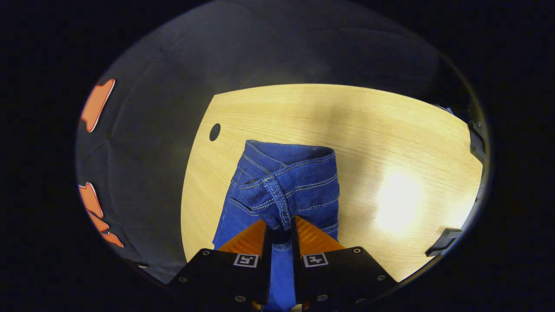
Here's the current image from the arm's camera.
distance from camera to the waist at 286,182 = 14.3cm.
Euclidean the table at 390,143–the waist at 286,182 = 15.8cm.
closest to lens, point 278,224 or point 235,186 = Point 278,224.
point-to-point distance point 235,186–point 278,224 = 17.4cm.
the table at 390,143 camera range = 14.8cm.
